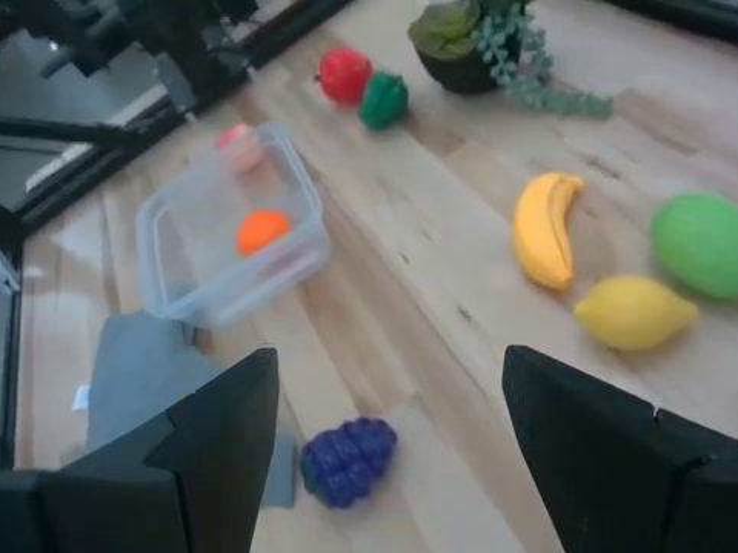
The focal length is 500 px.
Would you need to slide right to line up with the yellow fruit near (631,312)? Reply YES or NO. YES
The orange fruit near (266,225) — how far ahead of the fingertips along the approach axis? Only counting the approach direction, the orange fruit near (266,225) is forward of the fingertip plane by 33.9 centimetres.
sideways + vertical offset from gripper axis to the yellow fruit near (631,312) The in-plane displacement from the gripper axis to the yellow fruit near (631,312) amounts to 14.9 centimetres to the right and 6.0 centimetres down.
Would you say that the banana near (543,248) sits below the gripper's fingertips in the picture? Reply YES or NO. NO.
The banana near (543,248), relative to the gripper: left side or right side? Measured against the claw, the banana near (543,248) lies right.
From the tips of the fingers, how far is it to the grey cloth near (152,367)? The Euclidean distance from the gripper fingertips to the grey cloth near (152,367) is 36.1 centimetres.
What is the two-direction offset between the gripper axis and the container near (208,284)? The alignment correction needed for the container near (208,284) in the end effector's frame is 11.9 centimetres to the left and 8.5 centimetres down.
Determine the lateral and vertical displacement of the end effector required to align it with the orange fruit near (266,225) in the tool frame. To line the gripper up with the orange fruit near (266,225) in its own frame, it should move 8.2 centimetres to the left and 5.6 centimetres down.
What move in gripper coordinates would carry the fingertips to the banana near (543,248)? The fingertips will meet the banana near (543,248) after a gripper-frame move of 12.0 centimetres to the right, 4.1 centimetres down and 22.2 centimetres forward.
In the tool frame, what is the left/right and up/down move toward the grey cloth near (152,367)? Aligning the claw with the grey cloth near (152,367) in the gripper frame takes 17.5 centimetres to the left and 16.2 centimetres down.
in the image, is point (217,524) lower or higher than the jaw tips In the image, point (217,524) appears lower than the jaw tips.
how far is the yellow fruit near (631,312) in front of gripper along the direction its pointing Projected onto the approach axis, the distance from the fingertips to the yellow fruit near (631,312) comes to 15.9 centimetres.
